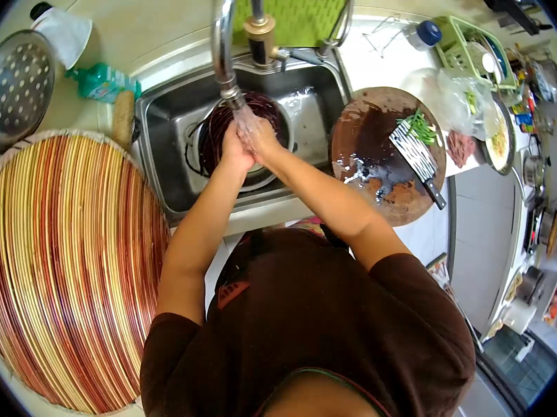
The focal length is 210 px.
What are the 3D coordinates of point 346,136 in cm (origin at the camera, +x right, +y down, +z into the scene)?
(16.7, -17.5, 48.1)

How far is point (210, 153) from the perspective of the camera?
24.87 inches

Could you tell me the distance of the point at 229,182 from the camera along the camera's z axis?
39.1 cm

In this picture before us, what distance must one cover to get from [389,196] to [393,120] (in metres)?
0.207

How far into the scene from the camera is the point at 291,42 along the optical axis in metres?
0.430

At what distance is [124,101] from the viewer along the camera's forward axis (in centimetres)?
39.3

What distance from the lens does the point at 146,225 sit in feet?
1.515

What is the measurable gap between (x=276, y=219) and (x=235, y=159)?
0.704 feet

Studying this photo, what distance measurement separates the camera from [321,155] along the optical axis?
2.336ft

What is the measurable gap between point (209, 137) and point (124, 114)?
0.284 m

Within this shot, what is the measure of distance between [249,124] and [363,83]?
0.360 meters

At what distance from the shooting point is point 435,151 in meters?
0.487

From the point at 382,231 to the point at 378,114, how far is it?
0.341 metres

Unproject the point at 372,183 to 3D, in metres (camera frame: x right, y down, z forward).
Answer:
(0.241, -0.063, 0.510)

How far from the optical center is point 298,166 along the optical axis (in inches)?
14.84

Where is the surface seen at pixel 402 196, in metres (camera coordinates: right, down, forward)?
(0.340, -0.029, 0.519)

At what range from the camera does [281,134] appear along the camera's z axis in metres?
0.648
